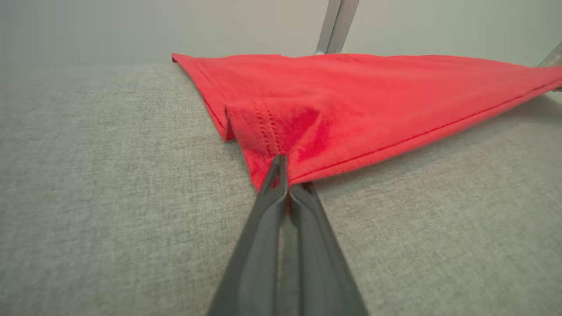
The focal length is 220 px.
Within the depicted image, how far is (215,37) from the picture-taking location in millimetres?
417

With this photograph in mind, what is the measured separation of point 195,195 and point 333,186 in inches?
2.43

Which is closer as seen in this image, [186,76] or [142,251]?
[142,251]

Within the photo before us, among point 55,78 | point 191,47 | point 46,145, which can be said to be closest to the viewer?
point 46,145

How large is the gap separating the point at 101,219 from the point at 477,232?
6.33 inches

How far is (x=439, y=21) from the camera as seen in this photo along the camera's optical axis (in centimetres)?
53.8

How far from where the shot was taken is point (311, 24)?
0.46m

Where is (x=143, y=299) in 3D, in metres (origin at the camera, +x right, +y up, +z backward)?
(-0.042, -0.046, -0.064)

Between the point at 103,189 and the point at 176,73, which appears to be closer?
the point at 103,189

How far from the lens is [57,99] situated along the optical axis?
116mm

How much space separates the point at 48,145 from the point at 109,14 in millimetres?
373

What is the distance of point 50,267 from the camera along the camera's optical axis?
0.210ft

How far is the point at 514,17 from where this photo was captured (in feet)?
1.93

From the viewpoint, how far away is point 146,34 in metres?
0.38

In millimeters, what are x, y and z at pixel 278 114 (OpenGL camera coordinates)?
(-1, 18, -104)

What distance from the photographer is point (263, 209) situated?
7.1 cm

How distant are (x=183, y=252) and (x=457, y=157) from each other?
6.24 inches
